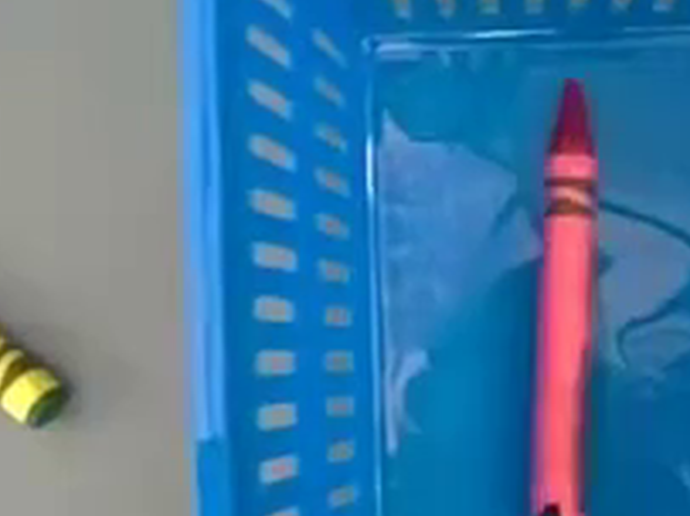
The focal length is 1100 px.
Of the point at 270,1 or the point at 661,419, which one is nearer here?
the point at 270,1

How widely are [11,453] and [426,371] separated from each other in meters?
0.072

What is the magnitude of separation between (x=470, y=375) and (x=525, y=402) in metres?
0.010

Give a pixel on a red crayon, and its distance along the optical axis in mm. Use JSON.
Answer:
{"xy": [562, 337], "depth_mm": 175}

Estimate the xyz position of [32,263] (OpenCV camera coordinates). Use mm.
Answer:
(-52, 1, 202)

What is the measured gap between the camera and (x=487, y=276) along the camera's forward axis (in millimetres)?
185

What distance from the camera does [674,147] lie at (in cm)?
18.2

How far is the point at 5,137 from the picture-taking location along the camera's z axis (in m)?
0.205

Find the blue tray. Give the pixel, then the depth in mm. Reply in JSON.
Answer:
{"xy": [246, 235], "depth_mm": 145}

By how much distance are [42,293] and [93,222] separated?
0.015 m

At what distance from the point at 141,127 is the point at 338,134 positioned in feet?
0.132

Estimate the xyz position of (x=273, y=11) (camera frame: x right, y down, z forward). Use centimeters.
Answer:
(-0.9, -3.3, 15.5)

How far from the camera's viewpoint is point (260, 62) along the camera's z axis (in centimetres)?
15.2

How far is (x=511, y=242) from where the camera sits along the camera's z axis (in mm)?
185

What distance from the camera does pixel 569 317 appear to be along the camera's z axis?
0.175m

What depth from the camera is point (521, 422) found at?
0.182m

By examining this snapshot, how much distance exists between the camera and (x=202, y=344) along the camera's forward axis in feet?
0.448
